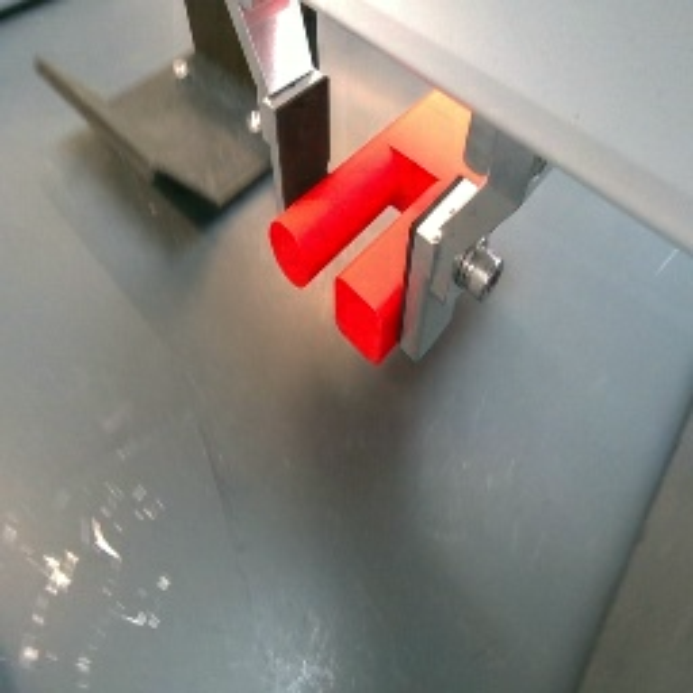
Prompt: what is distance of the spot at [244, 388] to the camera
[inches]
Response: approx. 6.8in

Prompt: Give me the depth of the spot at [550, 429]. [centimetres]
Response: approx. 16.0cm

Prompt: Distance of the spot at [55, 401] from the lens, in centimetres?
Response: approx. 17.1cm

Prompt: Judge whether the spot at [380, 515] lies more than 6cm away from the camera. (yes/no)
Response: yes

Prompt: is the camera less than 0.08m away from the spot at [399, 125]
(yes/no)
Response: no

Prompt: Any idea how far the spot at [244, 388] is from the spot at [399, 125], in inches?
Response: approx. 4.0in

